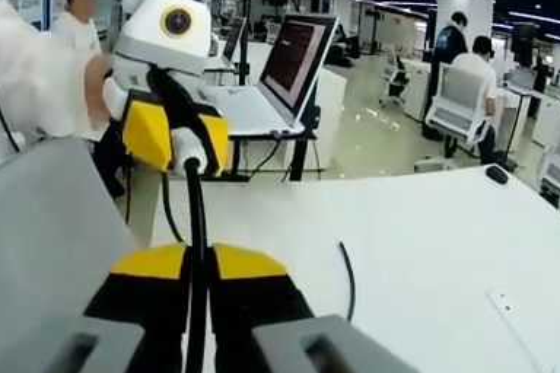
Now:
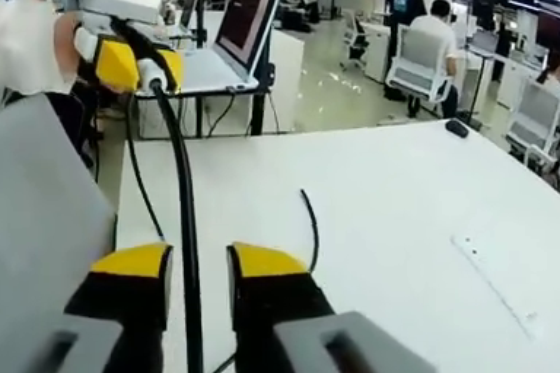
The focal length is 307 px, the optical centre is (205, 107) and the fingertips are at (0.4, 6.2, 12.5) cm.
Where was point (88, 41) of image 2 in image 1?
[116, 97]
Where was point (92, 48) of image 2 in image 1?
[120, 107]
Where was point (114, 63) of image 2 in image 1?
[143, 133]
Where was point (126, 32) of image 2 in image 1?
[163, 87]
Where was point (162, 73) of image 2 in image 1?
[201, 148]
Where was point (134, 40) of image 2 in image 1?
[172, 98]
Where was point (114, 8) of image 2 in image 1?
[153, 54]
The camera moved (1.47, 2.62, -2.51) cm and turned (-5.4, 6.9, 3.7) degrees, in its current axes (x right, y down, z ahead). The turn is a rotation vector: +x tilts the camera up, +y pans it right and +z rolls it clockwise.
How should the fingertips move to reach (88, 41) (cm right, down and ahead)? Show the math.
In image 1: (116, 97)
Lens distortion: too large to triangulate
Depth ≈ 23.6 cm
Right of the camera ≈ -9.7 cm
Down from the camera ≈ -5.5 cm
Offset = (right, down, depth) − fingertips = (-9.7, -5.5, 23.6) − (0.4, 6.2, 12.5) = (-10.1, -11.7, 11.1) cm
If I closed now, would that point be between the fingertips? no
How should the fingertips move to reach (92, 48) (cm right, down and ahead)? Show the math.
In image 1: (120, 107)
Lens distortion: too large to triangulate
Depth ≈ 23.4 cm
Right of the camera ≈ -9.2 cm
Down from the camera ≈ -4.8 cm
Offset = (right, down, depth) − fingertips = (-9.2, -4.8, 23.4) − (0.4, 6.2, 12.5) = (-9.6, -11.0, 10.9) cm
If I closed now, would that point be between the fingertips? no
